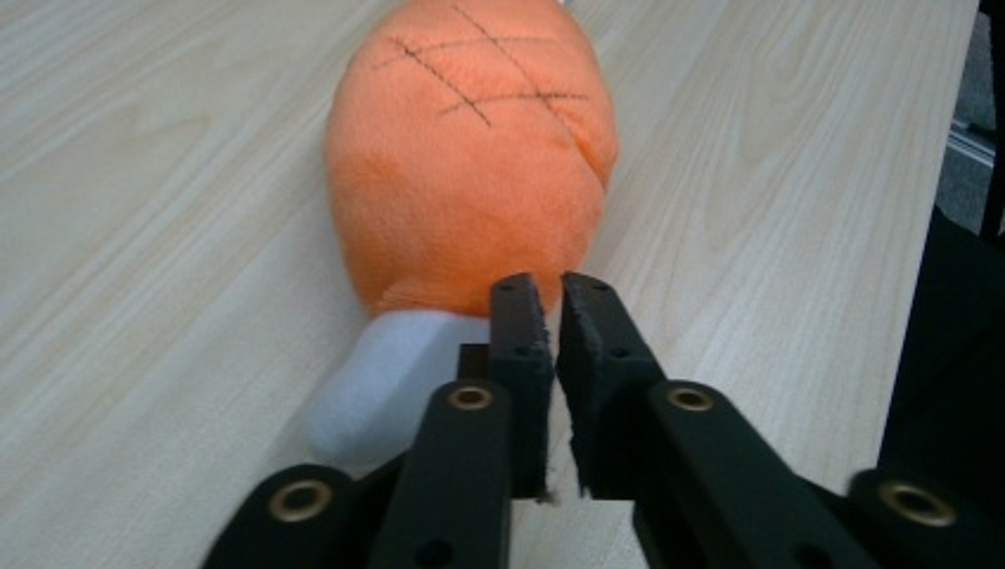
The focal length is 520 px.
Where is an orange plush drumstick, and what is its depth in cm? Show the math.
Position in the image: (472, 150)
Opposite edges: (337, 226), (588, 242)
Size in the image = √((588 − 337)² + (242 − 226)²) = 252 px
Physical size ≈ 6.0 cm
Distance from the camera = focal length × physical size / size in the image = 520 × 6.0 / 252 = 12.4 cm
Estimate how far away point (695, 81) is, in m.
0.206
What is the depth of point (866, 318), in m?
0.170
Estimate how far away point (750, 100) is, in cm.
20.5
